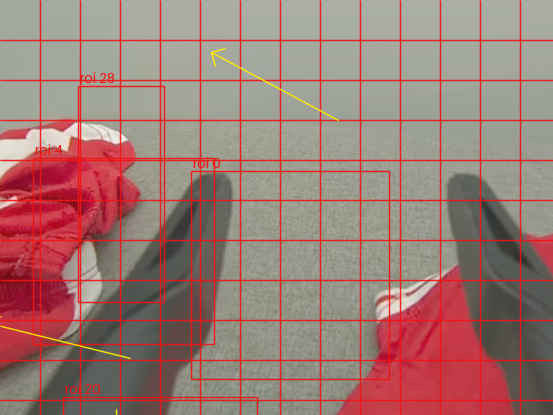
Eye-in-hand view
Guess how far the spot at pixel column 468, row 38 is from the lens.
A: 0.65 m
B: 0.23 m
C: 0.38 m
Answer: A
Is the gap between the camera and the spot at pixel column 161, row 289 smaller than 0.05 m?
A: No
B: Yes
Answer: A
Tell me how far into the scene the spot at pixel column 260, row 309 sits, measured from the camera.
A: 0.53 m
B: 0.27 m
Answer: B
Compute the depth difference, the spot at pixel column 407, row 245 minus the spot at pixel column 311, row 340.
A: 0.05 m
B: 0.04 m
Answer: A
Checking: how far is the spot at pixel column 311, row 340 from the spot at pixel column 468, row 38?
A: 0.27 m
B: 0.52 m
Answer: B
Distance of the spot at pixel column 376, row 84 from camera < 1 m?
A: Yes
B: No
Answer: A
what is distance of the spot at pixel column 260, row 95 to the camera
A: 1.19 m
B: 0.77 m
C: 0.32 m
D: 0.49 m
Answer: B
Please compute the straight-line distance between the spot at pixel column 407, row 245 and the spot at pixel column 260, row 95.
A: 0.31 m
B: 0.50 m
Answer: B
